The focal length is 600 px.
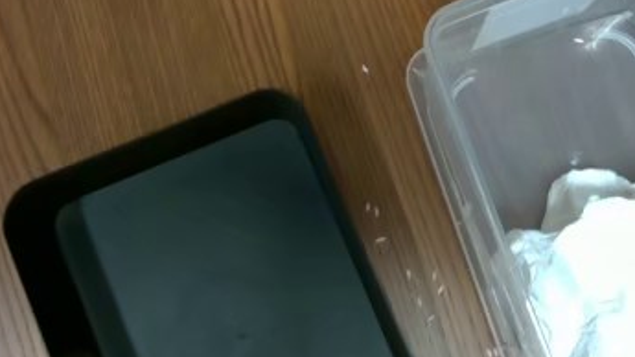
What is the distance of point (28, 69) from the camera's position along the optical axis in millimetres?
423

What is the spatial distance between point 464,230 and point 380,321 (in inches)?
3.21

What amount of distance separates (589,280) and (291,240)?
0.19 meters

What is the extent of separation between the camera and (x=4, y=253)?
0.41 metres

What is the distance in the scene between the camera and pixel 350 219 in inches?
15.62

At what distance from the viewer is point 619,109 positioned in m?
0.39

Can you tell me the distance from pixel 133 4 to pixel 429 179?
0.768ft

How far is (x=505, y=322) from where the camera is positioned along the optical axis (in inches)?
14.89

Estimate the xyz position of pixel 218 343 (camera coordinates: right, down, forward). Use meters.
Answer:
(-0.062, 0.105, 0.393)

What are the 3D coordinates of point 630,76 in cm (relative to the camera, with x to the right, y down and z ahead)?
(22.0, -7.2, 39.4)

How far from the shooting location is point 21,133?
0.42m

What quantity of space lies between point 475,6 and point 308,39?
14.2cm

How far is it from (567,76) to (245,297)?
0.26 meters

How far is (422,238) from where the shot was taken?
394 mm

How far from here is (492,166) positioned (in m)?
0.39

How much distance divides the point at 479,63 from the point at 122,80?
0.24 m

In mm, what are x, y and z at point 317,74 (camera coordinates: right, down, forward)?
(1, -71, 412)

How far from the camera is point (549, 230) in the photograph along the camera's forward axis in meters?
0.35
